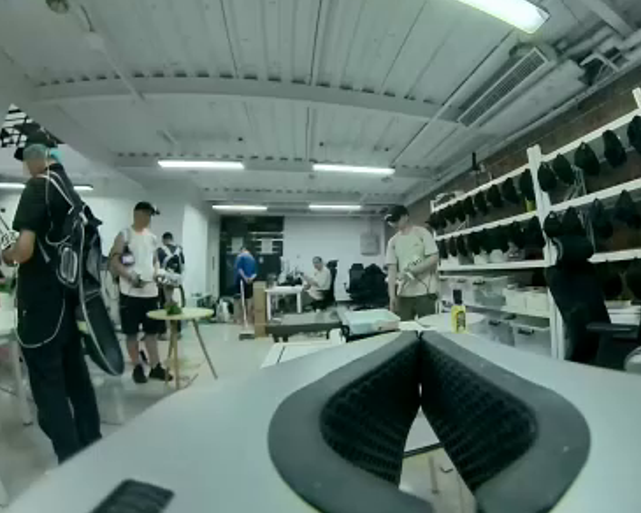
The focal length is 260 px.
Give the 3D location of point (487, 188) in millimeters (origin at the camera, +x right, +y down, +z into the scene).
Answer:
(1745, -691, 2369)

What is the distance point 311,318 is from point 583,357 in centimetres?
221.3

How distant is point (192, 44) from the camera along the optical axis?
6.751 feet

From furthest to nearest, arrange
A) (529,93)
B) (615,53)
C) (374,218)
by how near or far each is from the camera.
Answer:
(374,218) > (529,93) > (615,53)

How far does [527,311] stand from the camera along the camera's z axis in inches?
76.87

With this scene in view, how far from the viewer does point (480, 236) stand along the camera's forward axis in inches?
99.75

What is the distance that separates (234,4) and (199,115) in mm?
1935

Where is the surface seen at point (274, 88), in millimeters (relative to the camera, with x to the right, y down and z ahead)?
(-581, -1711, 2554)

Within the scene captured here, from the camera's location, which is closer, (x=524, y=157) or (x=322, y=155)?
(x=524, y=157)

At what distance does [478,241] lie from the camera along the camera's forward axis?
257.9 cm

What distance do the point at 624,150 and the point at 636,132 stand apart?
18.3cm

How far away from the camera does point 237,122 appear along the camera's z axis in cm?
349.7

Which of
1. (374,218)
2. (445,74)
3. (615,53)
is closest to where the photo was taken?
(615,53)

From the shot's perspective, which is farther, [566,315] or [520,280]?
[520,280]

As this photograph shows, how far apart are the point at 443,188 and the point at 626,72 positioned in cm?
374.8

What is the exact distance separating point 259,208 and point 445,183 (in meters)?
3.981

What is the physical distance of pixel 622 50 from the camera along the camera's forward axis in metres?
0.750

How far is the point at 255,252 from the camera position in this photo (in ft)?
19.744

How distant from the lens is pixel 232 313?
21.034ft

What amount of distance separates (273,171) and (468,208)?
3477 millimetres

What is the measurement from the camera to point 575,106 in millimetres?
1598

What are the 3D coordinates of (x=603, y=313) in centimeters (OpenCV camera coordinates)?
(168.3, 47.5, 106.1)

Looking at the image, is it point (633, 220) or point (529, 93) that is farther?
point (529, 93)
